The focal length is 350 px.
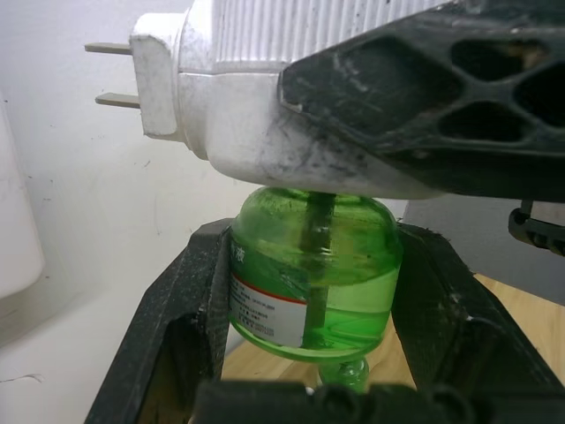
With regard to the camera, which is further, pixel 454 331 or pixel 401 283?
pixel 401 283

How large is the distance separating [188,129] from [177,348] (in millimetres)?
41

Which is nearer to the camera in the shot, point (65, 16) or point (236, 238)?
point (236, 238)

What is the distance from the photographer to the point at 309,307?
0.071 metres

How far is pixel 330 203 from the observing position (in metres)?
0.071

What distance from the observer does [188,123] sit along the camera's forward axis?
0.219 ft

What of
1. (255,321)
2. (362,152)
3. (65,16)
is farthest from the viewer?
(65,16)

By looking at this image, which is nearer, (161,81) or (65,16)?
(161,81)

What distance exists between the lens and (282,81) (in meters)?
0.055

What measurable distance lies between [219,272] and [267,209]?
17mm

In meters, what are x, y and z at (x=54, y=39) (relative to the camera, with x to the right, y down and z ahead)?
(-0.106, -0.080, 0.159)

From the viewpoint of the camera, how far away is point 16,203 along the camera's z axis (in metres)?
0.144

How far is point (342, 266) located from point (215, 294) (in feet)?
0.085

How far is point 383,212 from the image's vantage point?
0.251 ft

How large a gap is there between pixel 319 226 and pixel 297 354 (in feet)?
0.095

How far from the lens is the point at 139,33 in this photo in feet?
0.214

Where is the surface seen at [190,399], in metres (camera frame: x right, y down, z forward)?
(-0.018, 0.036, 0.066)

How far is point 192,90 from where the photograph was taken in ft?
0.211

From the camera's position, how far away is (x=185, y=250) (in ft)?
0.252

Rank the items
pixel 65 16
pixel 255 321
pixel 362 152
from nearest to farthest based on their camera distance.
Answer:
pixel 362 152
pixel 255 321
pixel 65 16

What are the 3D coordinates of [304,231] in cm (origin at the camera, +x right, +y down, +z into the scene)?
(0.4, 0.4, 7.1)
